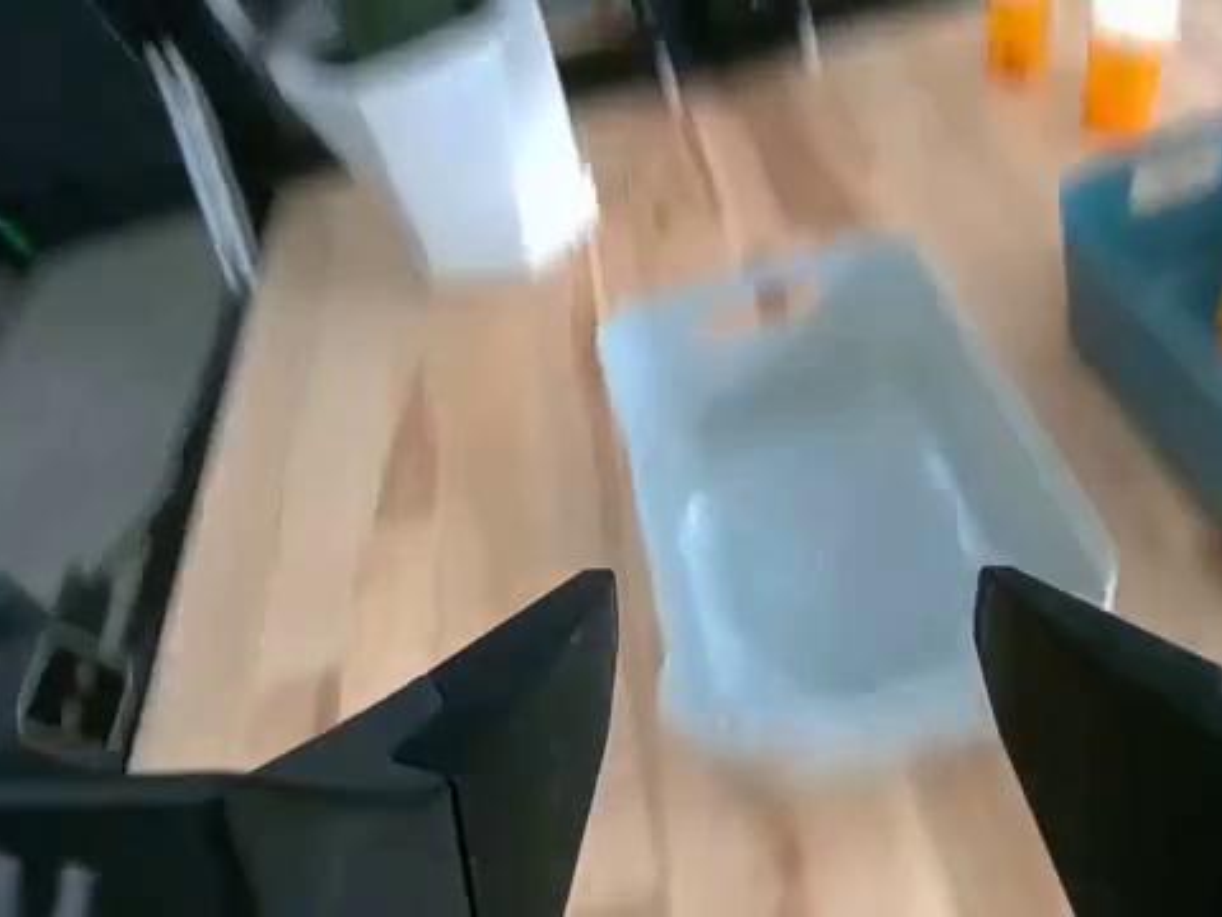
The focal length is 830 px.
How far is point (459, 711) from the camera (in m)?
0.067
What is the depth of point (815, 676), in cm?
31.9
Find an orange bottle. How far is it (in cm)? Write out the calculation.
Pixel: (1014, 42)
Opposite edges: (986, 40), (1050, 40)
Size in pixels = 1050 - 986 = 64 px
Actual size: about 3.9 cm
Distance from the camera = focal length * actual size / size in pixels = 830 * 3.9 / 64 = 50.6 cm
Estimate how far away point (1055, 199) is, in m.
0.460
